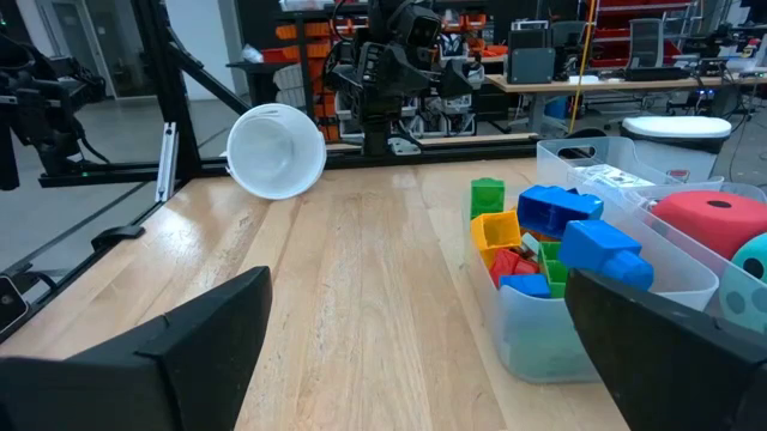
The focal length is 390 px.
Q: Horizontal and vertical move so the jaws point at the small blue block at column 529, row 283?
A: right 0.095 m and down 0.092 m
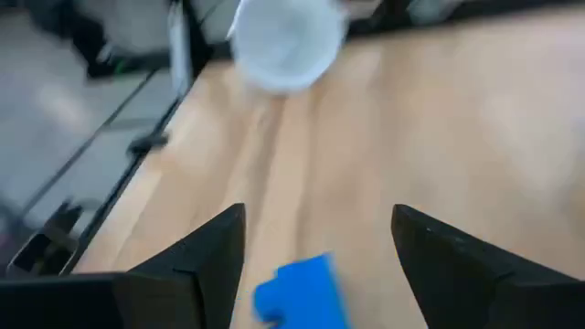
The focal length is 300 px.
Q: Horizontal and vertical move so the jaws point at the small blue block?
A: left 0.009 m and down 0.093 m
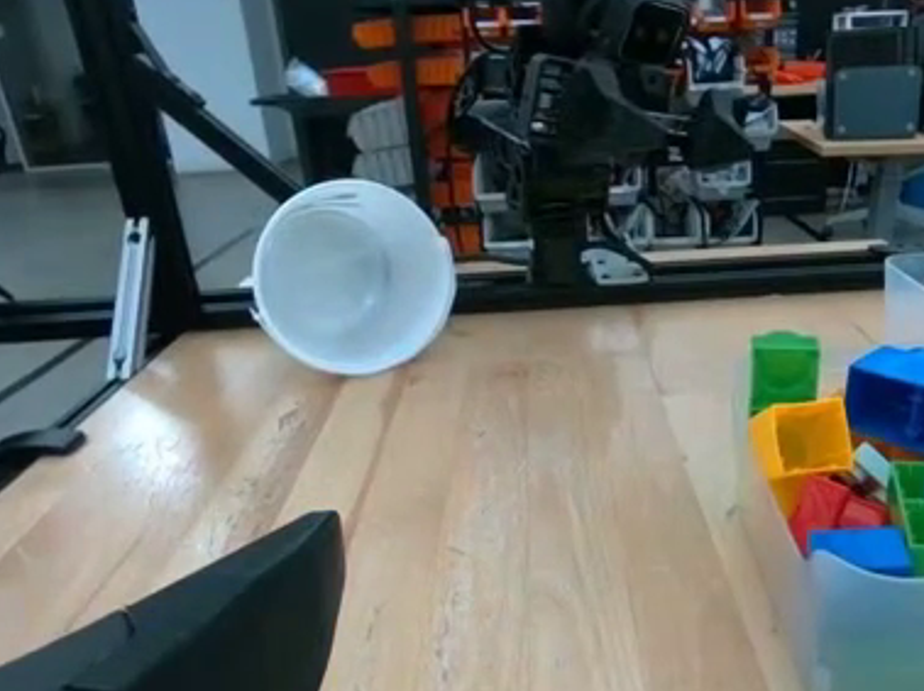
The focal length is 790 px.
Q: Horizontal and vertical move so the jaws point at the small blue block at column 869, row 545?
A: right 0.096 m and down 0.093 m
